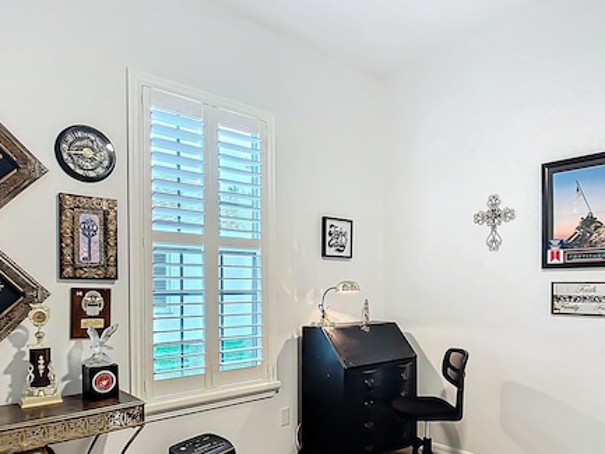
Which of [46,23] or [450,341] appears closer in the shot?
[46,23]

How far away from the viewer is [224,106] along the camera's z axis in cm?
320

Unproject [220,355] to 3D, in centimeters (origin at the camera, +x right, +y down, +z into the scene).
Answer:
(-53, 83, 303)

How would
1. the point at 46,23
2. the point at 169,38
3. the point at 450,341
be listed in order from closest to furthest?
the point at 46,23 < the point at 169,38 < the point at 450,341

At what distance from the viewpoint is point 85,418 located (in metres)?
2.04

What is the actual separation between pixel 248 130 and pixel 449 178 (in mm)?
1611

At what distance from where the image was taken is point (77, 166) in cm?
256

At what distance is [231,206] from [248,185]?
0.68 ft

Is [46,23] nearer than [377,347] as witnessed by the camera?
Yes

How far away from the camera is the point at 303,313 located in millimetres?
3554

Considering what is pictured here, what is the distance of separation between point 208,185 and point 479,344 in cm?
224

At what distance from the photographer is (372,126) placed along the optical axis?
4.22m

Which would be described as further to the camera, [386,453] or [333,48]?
[333,48]

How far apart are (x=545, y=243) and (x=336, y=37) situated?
2.08 m

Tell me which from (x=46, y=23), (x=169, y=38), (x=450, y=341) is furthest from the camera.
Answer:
(x=450, y=341)

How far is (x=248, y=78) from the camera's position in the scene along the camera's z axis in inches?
133

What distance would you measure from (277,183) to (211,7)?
3.90ft

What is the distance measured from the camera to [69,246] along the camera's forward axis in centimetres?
248

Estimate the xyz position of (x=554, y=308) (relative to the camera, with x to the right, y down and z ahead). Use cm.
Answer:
(165, 54, 312)

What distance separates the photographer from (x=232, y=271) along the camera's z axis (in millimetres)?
3138

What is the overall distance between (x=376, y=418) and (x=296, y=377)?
656 millimetres

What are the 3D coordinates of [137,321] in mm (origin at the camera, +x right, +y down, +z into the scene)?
(-924, 538, 2679)

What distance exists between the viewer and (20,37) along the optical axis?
246 cm
